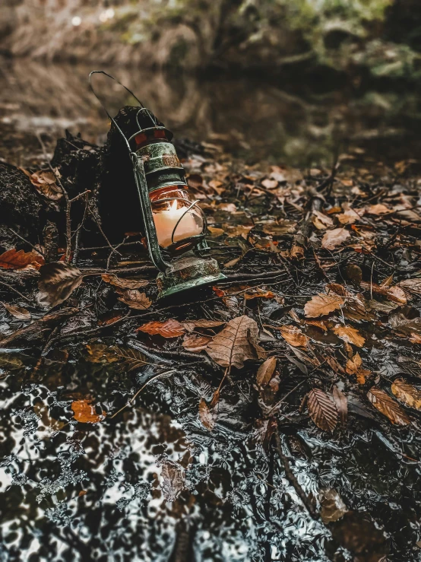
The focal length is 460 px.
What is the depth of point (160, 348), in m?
0.641
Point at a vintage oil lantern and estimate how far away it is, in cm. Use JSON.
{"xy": [166, 207], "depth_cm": 71.1}
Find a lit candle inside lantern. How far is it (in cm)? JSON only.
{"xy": [172, 220], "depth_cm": 69.8}
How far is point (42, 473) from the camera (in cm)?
50.2
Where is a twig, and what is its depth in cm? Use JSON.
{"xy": [294, 479], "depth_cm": 49.3}
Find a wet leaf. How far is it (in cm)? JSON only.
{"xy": [236, 343], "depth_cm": 62.5}
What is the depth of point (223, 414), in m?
0.563
